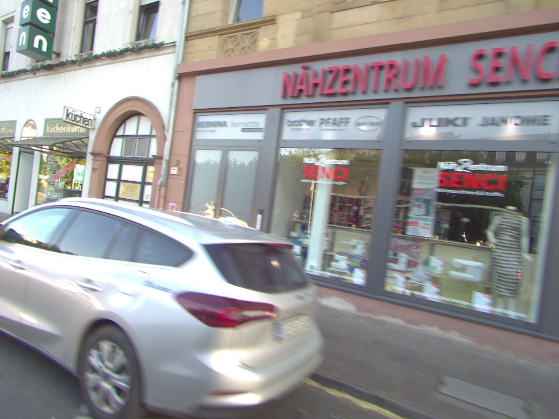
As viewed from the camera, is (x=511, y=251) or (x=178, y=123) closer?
(x=511, y=251)

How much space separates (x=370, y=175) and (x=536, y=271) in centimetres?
452

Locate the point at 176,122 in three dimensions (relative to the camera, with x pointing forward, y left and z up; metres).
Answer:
(8.44, 2.53, 2.04)

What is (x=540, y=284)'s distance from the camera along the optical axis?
4988 millimetres

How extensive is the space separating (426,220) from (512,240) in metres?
1.32

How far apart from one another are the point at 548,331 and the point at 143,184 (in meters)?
8.82

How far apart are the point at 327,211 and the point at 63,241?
472 cm

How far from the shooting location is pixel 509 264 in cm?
529

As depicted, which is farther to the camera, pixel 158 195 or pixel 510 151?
pixel 158 195

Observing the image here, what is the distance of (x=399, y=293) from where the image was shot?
19.9 feet

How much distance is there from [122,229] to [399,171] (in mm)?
4552

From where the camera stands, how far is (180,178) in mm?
8286

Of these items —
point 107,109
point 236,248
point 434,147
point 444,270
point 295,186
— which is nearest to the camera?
point 236,248

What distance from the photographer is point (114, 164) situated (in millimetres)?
9863

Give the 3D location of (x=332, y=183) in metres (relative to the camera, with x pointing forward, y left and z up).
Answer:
(6.41, -0.97, 0.46)

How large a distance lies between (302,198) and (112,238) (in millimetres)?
6422

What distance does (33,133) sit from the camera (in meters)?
12.6

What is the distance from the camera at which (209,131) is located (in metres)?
8.20

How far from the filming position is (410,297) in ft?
18.2

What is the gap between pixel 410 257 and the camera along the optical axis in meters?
6.79

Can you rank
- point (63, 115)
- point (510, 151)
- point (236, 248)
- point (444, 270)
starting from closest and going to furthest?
point (236, 248) < point (510, 151) < point (444, 270) < point (63, 115)

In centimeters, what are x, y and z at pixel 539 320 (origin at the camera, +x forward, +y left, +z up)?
(496, -370, -152)

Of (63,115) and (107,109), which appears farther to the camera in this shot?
(63,115)
